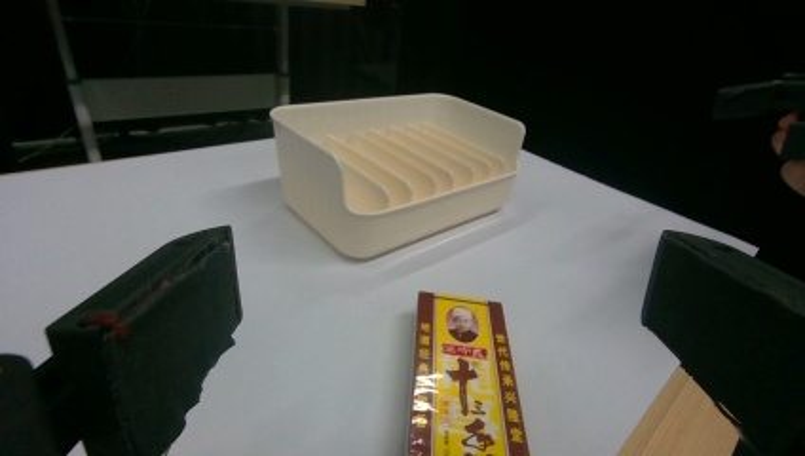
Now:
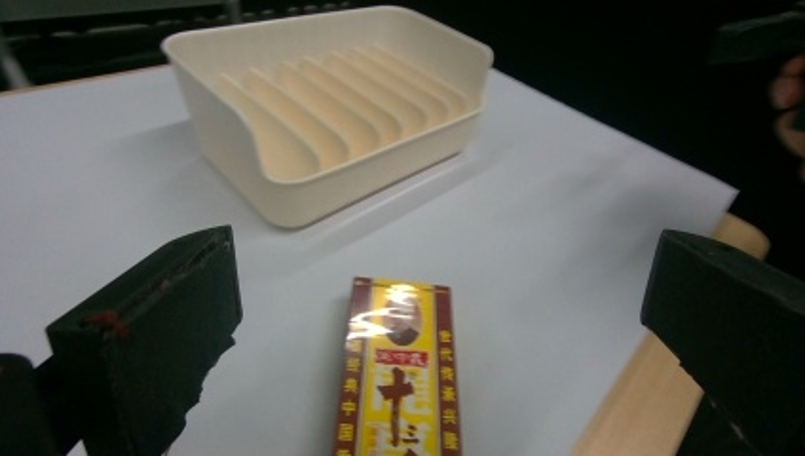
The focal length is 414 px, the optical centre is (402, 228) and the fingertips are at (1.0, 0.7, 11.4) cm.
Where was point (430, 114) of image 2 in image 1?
[475, 172]
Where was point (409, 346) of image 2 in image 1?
[470, 343]
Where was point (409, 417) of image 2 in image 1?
[475, 394]
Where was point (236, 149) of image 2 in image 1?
[322, 188]
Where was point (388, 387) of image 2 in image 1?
[455, 372]
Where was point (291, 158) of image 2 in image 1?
[365, 196]
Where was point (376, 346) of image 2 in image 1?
[442, 341]
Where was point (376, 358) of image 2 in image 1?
[443, 350]
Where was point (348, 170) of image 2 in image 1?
[411, 209]
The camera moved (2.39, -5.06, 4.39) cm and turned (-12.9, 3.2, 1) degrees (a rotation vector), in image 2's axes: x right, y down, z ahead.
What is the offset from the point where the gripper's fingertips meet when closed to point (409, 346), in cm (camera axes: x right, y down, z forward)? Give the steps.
Match in image 1: (470, 343)
Lens distortion: small
With the camera's turn undone = (470, 343) rotated by (12.9, -3.2, -1) degrees = (446, 246)
Parallax in y = 246 - 346 = -100 px
Pixels from centre = 246 - 228 = 18 px
Depth = (focal length · move down - pixels from centre · move ahead) / parallax = (414 · (-5.06) - 18 · 4.39) / (-100) = (-2094.84 - 79.02) / (-100) = -2173.86 / (-100) = 21.7 cm
Right of the camera = (x - centre x) · depth / focal length = (409 - 402) · 21.7 / 414 = 0.4 cm
Down from the camera = (y - centre y) · depth / focal length = (346 - 228) · 21.7 / 414 = 6.2 cm
From the fingertips = (right, down, depth) - fingertips = (0.4, 6.2, 21.7) - (1.0, 0.7, 11.4) = (-0.6, 5.5, 10.3) cm
Between the fingers? no
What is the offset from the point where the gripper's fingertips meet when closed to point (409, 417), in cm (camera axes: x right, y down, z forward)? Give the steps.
Match in image 1: (475, 394)
Lens distortion: small
With the camera's turn undone = (475, 394) rotated by (12.9, -3.2, -1) degrees = (450, 291)
Parallax in y = 291 - 417 = -126 px
Pixels from centre = 291 - 228 = 63 px
Depth = (focal length · move down - pixels from centre · move ahead) / parallax = (414 · (-5.06) - 63 · 4.39) / (-126) = (-2094.84 - 276.57) / (-126) = -2371.41 / (-126) = 18.8 cm
Right of the camera = (x - centre x) · depth / focal length = (409 - 402) · 18.8 / 414 = 0.3 cm
Down from the camera = (y - centre y) · depth / focal length = (417 - 228) · 18.8 / 414 = 8.6 cm
From the fingertips = (right, down, depth) - fingertips = (0.3, 8.6, 18.8) - (1.0, 0.7, 11.4) = (-0.7, 7.9, 7.4) cm
Between the fingers? no
